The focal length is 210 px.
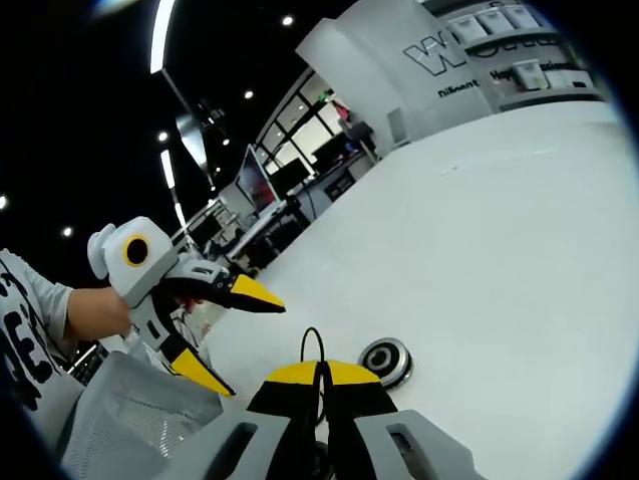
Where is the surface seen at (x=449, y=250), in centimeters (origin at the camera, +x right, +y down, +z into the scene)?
(14.8, 1.0, 20.9)

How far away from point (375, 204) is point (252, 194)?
586mm

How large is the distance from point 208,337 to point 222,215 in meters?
4.714

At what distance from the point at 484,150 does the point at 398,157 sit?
19.45 inches

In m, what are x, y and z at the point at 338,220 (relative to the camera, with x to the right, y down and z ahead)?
(0.051, -0.053, 0.568)

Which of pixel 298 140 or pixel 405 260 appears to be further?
pixel 298 140

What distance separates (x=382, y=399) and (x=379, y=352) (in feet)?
0.285

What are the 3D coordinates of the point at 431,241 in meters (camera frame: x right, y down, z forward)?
(0.143, 0.000, 0.245)

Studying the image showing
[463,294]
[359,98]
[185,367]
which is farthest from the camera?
[359,98]

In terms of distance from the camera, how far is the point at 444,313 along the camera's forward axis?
15.1 cm

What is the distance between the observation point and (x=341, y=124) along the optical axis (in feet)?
7.229

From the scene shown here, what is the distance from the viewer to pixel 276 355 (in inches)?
9.65

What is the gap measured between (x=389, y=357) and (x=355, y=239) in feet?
0.917

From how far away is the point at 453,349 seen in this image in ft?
0.390

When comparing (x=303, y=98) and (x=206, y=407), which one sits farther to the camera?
(x=303, y=98)

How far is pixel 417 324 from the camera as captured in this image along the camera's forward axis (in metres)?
0.162

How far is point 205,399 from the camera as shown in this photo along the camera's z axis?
0.734 ft

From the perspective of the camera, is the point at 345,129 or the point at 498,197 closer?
the point at 498,197

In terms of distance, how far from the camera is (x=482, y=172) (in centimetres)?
29.0

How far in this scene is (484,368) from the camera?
90mm

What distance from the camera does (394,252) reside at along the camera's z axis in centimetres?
28.0

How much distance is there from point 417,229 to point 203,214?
5.159 meters

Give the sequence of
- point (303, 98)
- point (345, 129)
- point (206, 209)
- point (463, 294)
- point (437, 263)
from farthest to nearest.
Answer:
point (206, 209) → point (303, 98) → point (345, 129) → point (437, 263) → point (463, 294)
